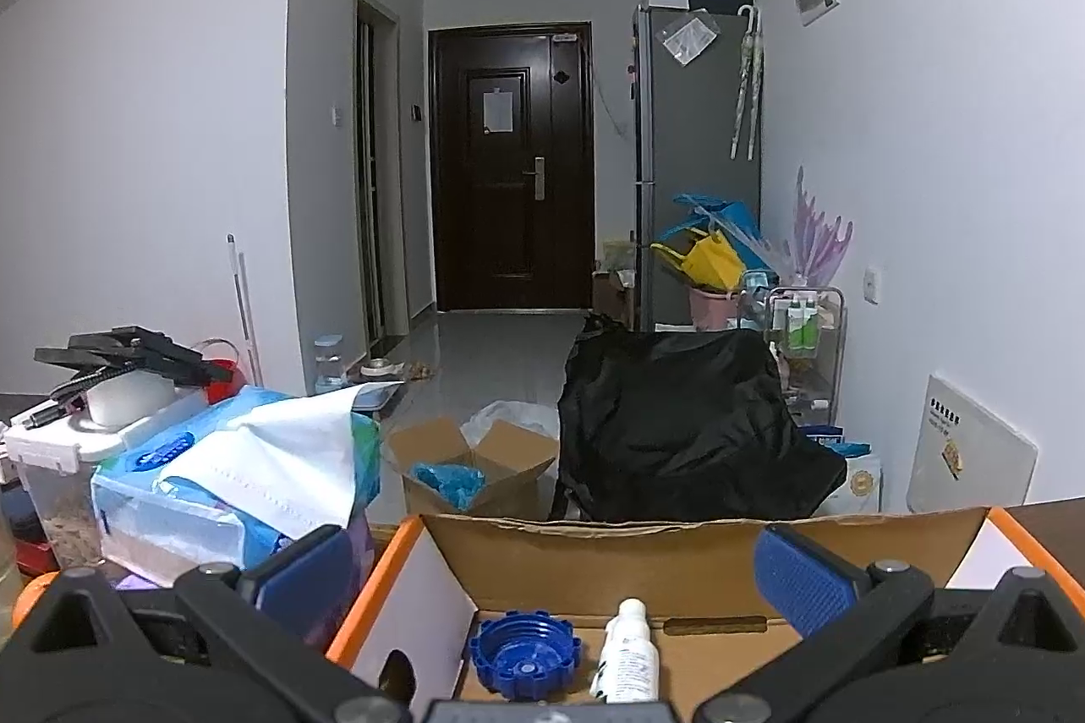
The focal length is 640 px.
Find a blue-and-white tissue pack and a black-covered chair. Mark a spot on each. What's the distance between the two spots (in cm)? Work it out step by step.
Blue-and-white tissue pack: at (246, 479), depth ≈ 26.0 cm
Black-covered chair: at (686, 428), depth ≈ 137.7 cm
Gap across the image ≈ 43.3 cm
Depth gap = 137.7 - 26.0 = 111.7 cm
Total distance = √(gap across the image² + depth gap²) = √(43.3² + 111.7²) = 119.8 cm
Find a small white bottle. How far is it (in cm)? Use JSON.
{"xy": [631, 654], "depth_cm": 27.8}
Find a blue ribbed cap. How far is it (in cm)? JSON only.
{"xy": [523, 656], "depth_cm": 28.9}
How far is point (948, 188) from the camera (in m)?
1.153
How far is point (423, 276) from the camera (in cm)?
450.4
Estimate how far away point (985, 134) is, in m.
0.978
